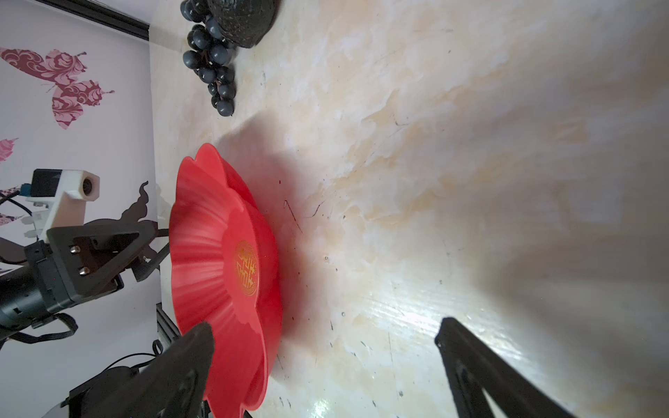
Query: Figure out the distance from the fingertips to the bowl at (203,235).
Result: 0.241 m
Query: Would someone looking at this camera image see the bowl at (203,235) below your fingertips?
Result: no
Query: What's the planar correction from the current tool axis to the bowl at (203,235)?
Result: left: 0.151 m, down: 0.074 m
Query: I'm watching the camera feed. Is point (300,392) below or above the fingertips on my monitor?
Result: below
